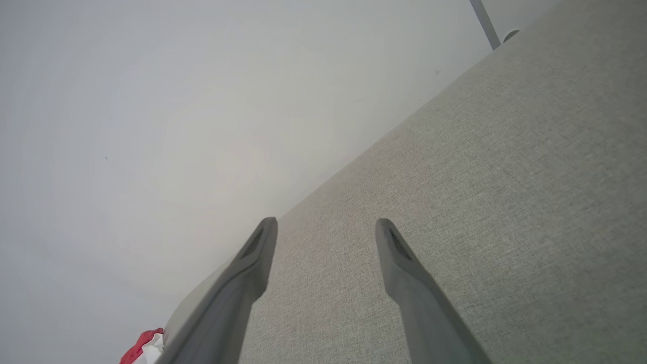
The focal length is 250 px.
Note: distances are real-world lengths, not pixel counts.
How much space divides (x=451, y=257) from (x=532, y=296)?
0.051 metres

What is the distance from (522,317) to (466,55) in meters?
0.482

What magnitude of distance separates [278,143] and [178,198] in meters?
0.310

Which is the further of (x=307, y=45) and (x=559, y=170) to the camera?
(x=307, y=45)

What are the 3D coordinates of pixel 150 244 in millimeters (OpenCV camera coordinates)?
(-505, 189, 737)

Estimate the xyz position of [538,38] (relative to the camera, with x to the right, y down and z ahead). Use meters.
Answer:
(0.240, -0.158, 0.265)

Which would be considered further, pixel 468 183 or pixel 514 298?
pixel 468 183

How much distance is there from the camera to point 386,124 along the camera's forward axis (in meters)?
0.541

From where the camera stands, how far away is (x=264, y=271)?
8.7 cm

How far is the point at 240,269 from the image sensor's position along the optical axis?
79 millimetres

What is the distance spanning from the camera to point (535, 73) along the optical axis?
23.2 centimetres

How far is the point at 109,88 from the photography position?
1.610 feet

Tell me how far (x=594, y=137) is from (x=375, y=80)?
38.2 centimetres

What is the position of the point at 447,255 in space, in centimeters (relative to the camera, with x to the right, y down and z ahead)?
(9.2, 5.4, 18.2)

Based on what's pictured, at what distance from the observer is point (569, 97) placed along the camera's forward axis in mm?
187

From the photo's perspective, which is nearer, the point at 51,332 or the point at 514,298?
the point at 514,298

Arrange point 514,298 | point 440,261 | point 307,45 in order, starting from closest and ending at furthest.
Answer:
1. point 514,298
2. point 440,261
3. point 307,45

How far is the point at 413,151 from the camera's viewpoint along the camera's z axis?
28.8cm

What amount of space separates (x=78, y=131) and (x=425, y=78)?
0.748 metres

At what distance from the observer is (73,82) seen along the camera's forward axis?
48.3 cm

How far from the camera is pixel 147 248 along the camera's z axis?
74.7 centimetres

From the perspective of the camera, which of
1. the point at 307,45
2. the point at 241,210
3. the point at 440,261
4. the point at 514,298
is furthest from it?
the point at 241,210

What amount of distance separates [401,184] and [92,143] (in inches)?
26.49
